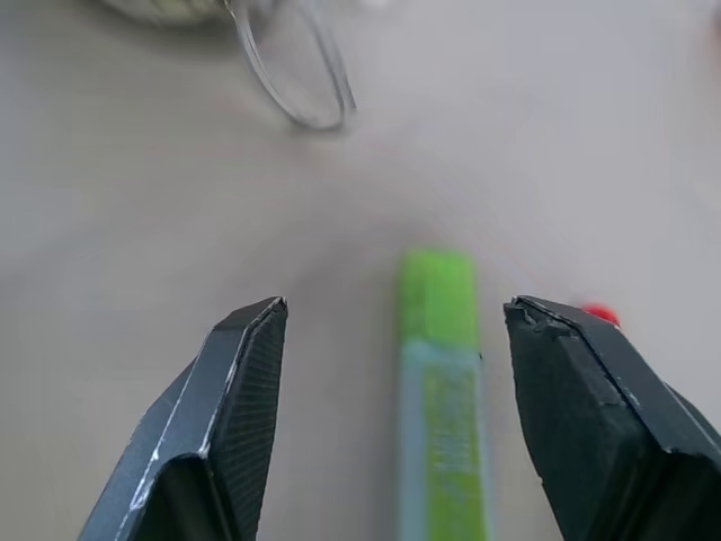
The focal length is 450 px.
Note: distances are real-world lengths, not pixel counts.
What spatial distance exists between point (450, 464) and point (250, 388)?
0.310 ft

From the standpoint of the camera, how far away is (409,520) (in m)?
0.130

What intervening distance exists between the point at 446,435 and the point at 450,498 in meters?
0.019

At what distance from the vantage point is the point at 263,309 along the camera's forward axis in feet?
0.283

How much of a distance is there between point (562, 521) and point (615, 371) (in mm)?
26

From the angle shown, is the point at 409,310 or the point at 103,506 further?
the point at 409,310

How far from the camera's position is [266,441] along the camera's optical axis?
3.04 inches

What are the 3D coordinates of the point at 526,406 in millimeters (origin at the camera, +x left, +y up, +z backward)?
(-34, -26, -86)

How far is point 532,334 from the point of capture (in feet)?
0.279

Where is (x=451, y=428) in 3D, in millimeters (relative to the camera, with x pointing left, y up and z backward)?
(-32, -52, -147)

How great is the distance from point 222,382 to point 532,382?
0.183 ft

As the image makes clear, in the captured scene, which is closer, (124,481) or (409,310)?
(124,481)

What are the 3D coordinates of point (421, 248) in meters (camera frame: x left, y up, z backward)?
(-0.028, 0.009, -0.187)

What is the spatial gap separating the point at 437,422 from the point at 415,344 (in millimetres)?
28

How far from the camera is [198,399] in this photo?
0.063m

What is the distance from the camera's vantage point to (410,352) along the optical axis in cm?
15.8

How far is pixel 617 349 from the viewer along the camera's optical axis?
68 millimetres

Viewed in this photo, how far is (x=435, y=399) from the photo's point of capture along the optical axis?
0.495ft

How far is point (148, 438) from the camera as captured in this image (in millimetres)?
60

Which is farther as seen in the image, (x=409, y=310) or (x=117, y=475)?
(x=409, y=310)
